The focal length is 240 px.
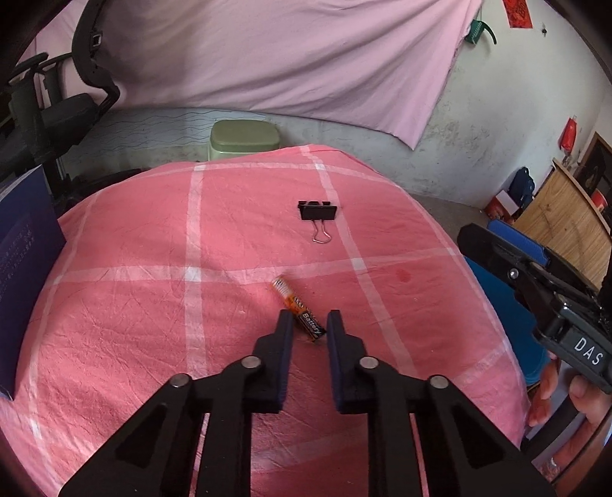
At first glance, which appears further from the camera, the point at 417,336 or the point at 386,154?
the point at 386,154

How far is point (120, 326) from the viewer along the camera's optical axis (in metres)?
0.085

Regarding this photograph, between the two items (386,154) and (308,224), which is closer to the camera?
(308,224)

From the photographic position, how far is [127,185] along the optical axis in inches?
5.79

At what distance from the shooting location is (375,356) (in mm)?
112

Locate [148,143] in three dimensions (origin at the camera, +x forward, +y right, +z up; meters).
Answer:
(0.725, -0.661, 0.477)

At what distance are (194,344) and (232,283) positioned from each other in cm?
3.9

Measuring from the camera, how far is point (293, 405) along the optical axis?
0.287 ft

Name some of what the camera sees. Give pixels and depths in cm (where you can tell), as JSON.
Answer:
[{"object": "pink checked tablecloth", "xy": [134, 291], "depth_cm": 9.9}, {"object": "black binder clip", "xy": [317, 212], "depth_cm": 16.4}, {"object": "wooden cabinet", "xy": [566, 218]}]

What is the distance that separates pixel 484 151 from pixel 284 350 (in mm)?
1744

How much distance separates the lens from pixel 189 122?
0.726m

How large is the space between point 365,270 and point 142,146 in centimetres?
104.4

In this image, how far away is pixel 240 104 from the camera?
0.702 meters

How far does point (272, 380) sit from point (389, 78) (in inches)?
41.50

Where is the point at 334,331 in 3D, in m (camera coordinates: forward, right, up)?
(0.100, 0.012, -0.033)

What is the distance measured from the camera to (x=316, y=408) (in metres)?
0.088

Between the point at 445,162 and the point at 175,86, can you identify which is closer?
the point at 175,86

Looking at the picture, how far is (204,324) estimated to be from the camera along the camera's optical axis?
0.337ft
